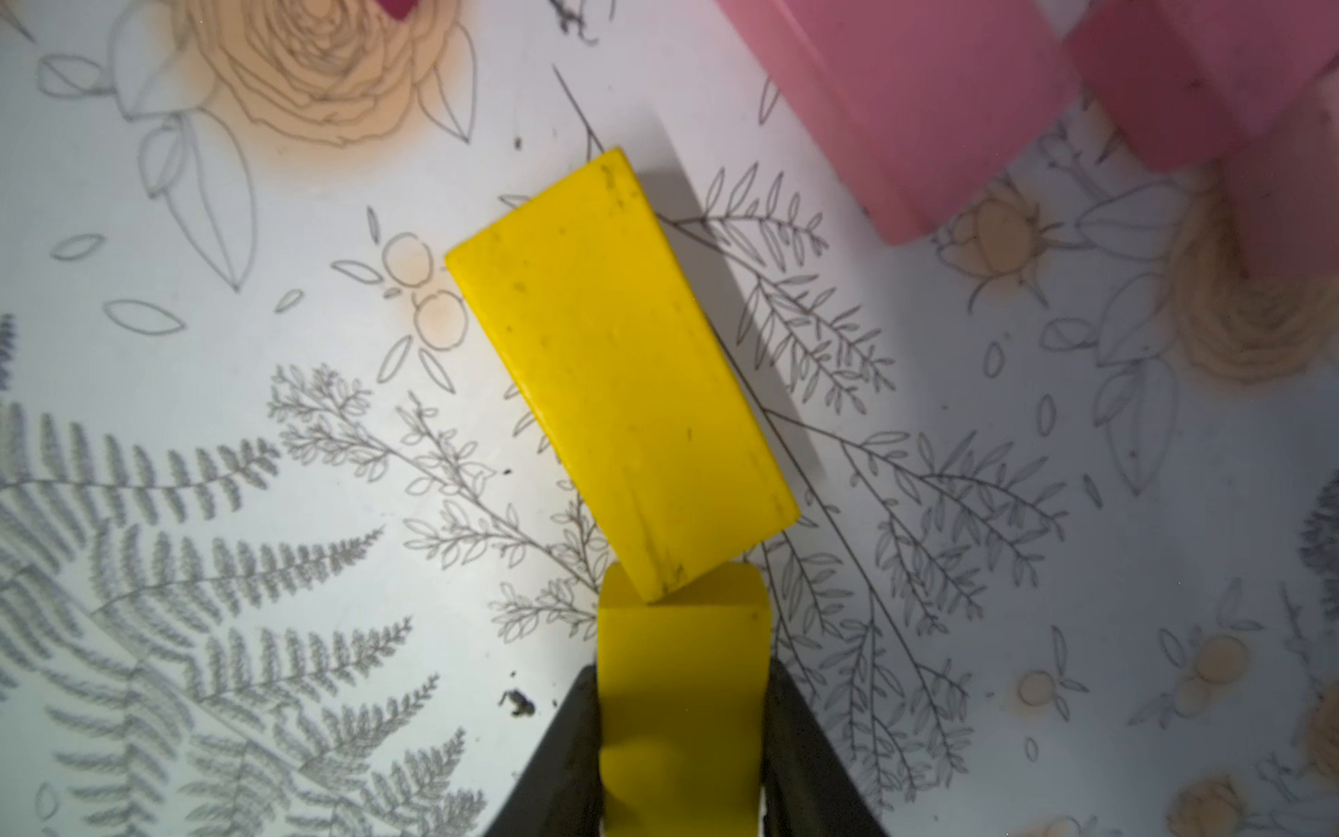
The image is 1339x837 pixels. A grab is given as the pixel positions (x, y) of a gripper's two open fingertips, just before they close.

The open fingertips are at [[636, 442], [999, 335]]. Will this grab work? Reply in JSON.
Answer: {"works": false, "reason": "finger_hits_object"}

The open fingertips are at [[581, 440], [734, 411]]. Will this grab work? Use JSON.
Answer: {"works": false, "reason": "too_narrow"}

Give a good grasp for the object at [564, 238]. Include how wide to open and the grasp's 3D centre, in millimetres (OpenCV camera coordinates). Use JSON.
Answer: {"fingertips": [[510, 460], [768, 306]], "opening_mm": 53, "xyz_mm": [-7, -6, 84]}

